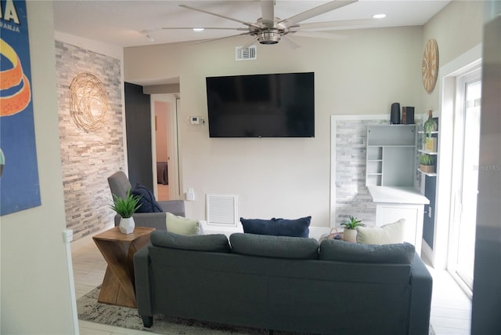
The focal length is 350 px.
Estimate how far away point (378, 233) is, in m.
2.590
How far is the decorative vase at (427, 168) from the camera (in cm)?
401.6
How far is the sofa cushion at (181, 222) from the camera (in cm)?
291.8
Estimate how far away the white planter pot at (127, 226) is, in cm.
316.2
